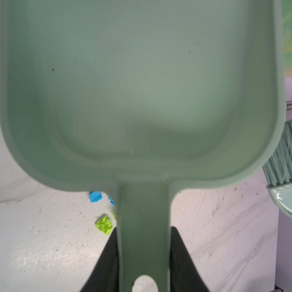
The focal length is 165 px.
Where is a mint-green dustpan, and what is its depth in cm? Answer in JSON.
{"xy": [138, 88], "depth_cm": 10.2}
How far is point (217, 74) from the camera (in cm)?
10.0
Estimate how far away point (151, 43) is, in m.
0.098
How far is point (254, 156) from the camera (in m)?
0.080
